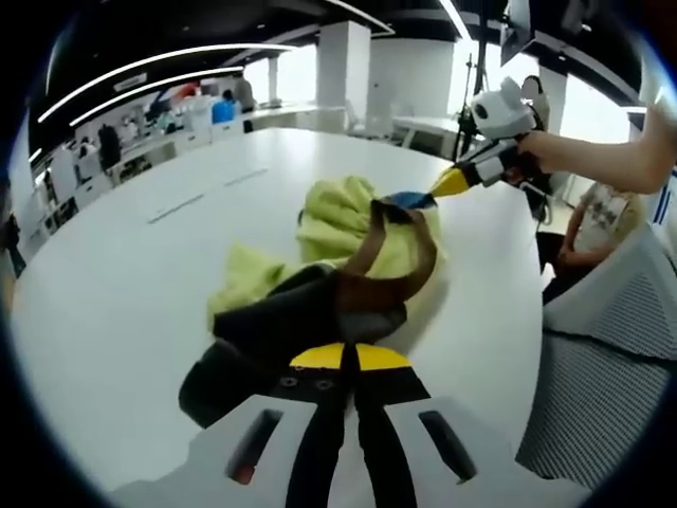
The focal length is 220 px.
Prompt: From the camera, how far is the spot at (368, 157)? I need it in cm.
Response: Measured from the camera, the spot at (368, 157) is 56.2 cm away.

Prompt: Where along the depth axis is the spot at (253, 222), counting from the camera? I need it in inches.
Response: Along the camera's viewing axis, the spot at (253, 222) is 11.6 in out.

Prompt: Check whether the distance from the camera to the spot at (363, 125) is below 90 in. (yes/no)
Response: no

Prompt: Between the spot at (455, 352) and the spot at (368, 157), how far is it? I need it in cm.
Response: The estimated distance from the spot at (455, 352) to the spot at (368, 157) is 52.5 cm.

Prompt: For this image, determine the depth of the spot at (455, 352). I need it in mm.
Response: Along the camera's viewing axis, the spot at (455, 352) is 158 mm out.

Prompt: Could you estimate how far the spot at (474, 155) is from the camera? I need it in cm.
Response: Measured from the camera, the spot at (474, 155) is 24.2 cm away.

